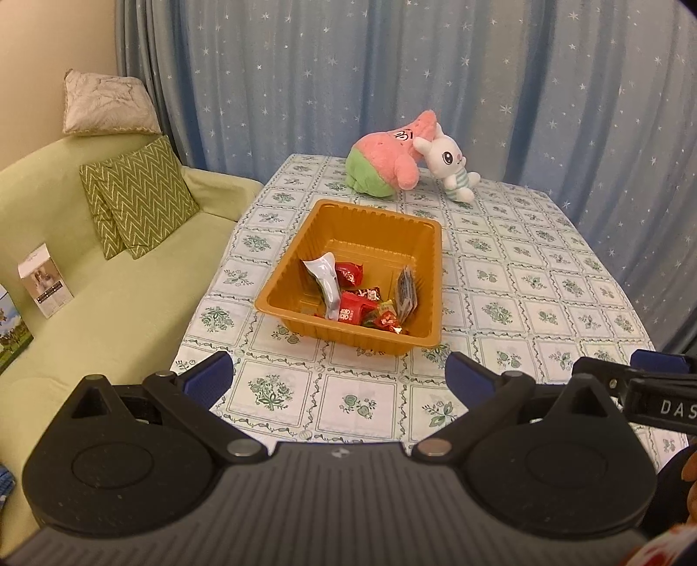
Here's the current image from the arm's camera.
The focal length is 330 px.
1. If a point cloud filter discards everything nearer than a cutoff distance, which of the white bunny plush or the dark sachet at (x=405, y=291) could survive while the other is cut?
The white bunny plush
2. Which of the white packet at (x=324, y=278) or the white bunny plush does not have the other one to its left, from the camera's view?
The white packet
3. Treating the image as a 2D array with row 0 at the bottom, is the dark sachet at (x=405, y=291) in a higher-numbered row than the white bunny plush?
No
